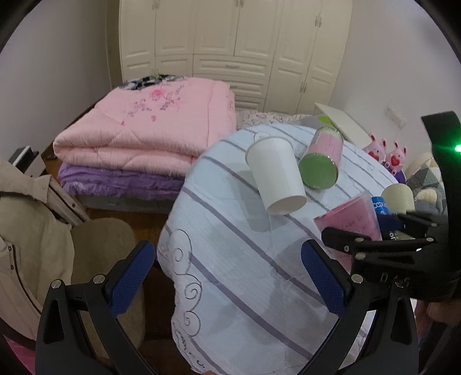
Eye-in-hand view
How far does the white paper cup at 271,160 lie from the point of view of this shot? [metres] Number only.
0.208
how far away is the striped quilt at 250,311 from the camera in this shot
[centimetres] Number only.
14.0
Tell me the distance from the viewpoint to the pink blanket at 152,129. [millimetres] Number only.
629
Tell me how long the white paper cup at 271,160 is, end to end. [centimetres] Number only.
10.0
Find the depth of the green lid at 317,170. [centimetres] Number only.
24.0
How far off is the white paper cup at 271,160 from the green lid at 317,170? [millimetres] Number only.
89
